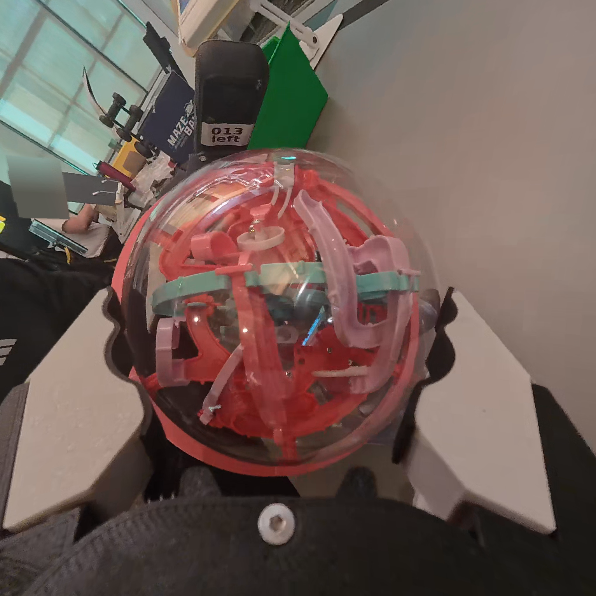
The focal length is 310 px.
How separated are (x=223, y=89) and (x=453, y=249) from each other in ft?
0.611

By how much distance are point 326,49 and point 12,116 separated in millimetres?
5554

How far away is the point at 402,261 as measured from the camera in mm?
126

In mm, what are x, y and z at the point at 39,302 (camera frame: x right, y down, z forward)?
(-329, 7, 379)

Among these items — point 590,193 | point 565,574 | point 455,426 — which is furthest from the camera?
point 590,193

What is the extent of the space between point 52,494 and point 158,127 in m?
0.914

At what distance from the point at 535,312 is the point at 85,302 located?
486 millimetres

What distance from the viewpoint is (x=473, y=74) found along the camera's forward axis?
0.960 feet

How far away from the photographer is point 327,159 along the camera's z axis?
0.493 feet

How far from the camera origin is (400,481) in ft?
0.603

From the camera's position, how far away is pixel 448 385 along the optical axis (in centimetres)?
8.1

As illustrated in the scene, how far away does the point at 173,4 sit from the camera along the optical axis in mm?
611

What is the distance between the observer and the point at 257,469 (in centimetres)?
12.3

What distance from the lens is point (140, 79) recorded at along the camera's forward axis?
15.571 ft

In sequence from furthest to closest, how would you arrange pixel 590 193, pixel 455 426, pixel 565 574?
pixel 590 193, pixel 455 426, pixel 565 574

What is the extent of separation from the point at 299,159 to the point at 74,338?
11.7 centimetres

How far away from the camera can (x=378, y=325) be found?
4.73 inches

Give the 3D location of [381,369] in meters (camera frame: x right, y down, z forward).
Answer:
(0.031, 0.028, 0.120)

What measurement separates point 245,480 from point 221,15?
25.61 inches

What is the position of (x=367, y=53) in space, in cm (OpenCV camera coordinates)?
(9.4, -33.6, 45.2)

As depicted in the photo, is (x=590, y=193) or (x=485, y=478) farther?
(x=590, y=193)

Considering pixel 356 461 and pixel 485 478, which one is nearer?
pixel 485 478
